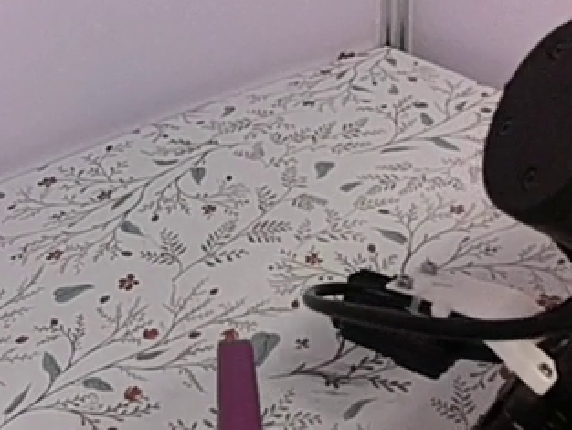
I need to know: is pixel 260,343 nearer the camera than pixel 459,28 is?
Yes
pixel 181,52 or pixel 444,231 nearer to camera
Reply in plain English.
Out of pixel 181,52 and pixel 444,231, closest to the camera is pixel 444,231.
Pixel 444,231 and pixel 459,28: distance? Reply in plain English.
In the real scene, pixel 444,231 and pixel 459,28 are separated by 401 millimeters, point to point.
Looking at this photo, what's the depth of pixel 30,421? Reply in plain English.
The camera is separated from pixel 30,421 by 356 millimeters.
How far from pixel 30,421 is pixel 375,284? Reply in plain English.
The distance of pixel 375,284 from pixel 30,421 is about 247 millimeters.
